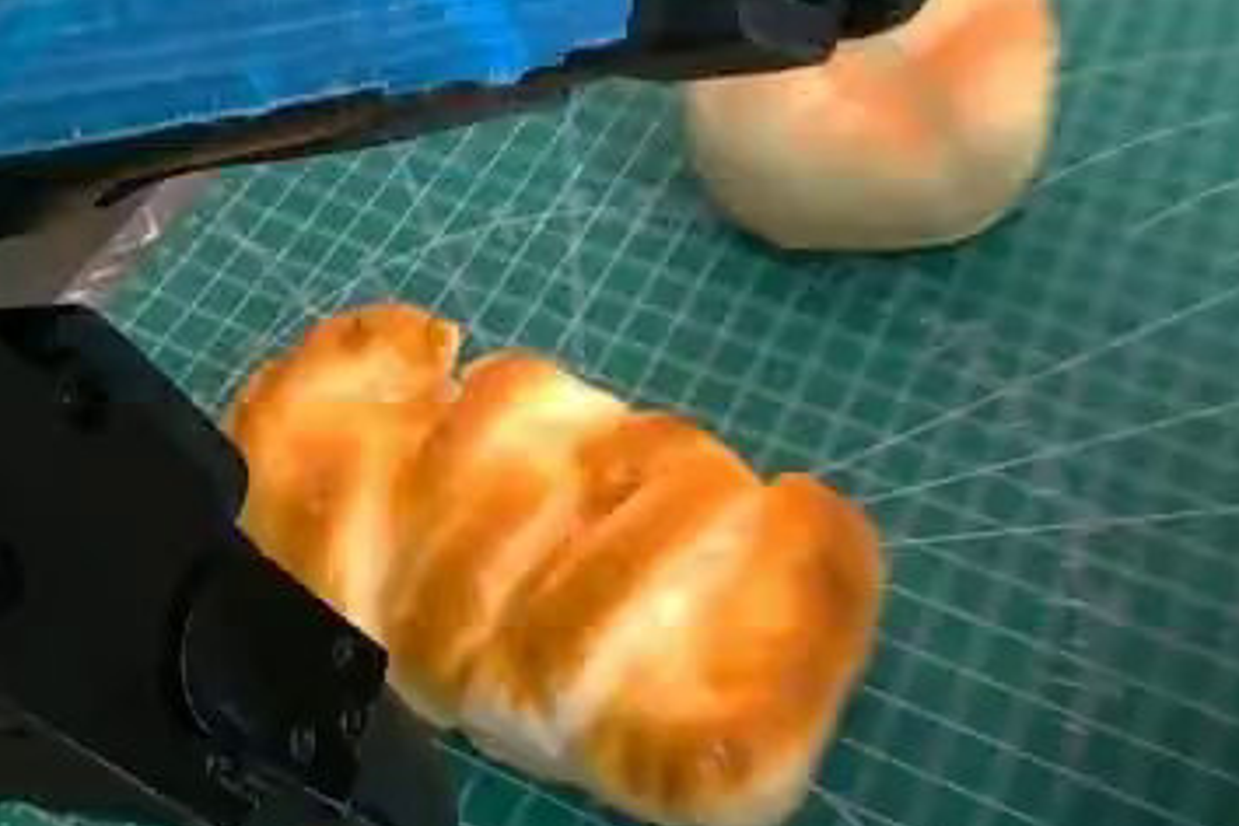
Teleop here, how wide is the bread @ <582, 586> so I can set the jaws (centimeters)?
I'd say 5.4 cm.
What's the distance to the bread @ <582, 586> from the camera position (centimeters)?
The bread @ <582, 586> sits about 19.3 cm away.
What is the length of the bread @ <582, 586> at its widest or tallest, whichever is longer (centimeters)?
10.5 cm.
